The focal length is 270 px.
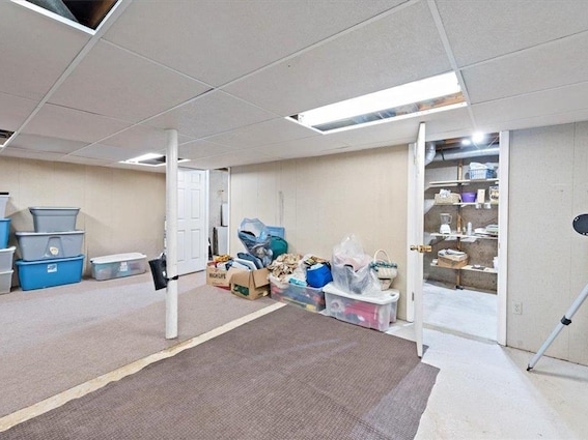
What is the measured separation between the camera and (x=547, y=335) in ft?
7.63

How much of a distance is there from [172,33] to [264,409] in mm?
2134

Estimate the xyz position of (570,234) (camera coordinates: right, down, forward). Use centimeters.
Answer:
(239, 13, 223)

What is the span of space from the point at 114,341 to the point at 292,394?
184 centimetres

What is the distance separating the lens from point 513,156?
8.10ft

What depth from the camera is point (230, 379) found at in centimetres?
204

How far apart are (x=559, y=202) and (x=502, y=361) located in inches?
58.2

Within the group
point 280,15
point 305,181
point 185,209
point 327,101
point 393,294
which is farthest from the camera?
point 185,209

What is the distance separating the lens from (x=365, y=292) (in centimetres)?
298

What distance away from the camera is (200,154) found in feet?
12.9

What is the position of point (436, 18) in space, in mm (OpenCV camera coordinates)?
(572, -810, 1059)

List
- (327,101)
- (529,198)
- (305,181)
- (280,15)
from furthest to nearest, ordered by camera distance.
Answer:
(305,181)
(529,198)
(327,101)
(280,15)

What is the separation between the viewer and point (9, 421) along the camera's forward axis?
1658 mm

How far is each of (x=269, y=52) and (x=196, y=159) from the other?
3331mm

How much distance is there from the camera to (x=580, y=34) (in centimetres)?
111

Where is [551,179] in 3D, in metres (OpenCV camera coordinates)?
(2.29, -0.36, 2.31)

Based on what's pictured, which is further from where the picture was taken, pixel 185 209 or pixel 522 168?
pixel 185 209

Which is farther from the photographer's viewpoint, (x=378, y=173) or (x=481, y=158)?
(x=481, y=158)

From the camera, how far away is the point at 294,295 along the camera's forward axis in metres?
3.61

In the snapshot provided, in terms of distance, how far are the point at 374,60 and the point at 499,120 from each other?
5.02 feet

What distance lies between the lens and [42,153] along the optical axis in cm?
407

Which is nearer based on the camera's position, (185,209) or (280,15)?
(280,15)

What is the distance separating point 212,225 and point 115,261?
2477 mm
